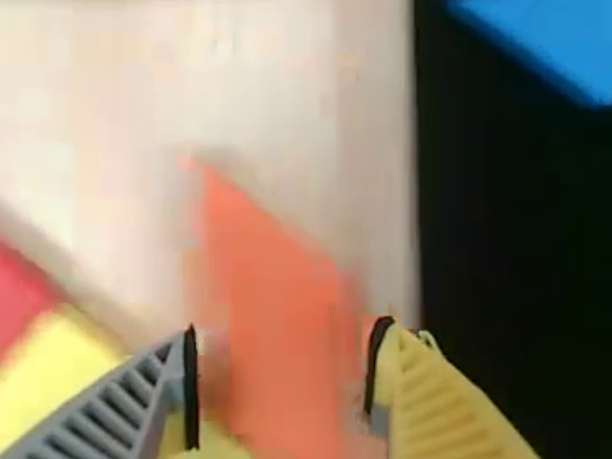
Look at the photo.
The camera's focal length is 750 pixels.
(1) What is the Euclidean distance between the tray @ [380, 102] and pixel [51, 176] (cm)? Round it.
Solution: 6 cm
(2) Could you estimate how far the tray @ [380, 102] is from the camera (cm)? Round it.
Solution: 14 cm
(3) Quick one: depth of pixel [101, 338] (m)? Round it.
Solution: 0.13 m
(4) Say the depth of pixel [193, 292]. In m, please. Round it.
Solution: 0.14 m
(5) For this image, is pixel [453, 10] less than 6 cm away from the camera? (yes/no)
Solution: no
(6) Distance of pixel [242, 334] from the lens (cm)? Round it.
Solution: 14 cm
